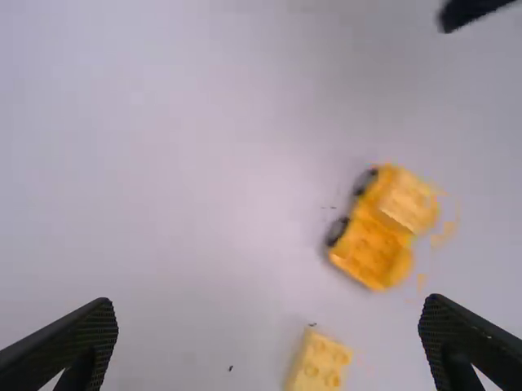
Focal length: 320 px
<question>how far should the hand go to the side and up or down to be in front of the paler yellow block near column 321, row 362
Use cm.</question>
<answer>3.6 to the right, then 12.4 down</answer>
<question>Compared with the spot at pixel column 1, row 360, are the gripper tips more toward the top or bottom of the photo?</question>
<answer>top</answer>
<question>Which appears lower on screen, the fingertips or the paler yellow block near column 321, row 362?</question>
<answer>the paler yellow block near column 321, row 362</answer>
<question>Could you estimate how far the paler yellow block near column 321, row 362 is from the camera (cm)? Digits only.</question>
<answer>21.8</answer>
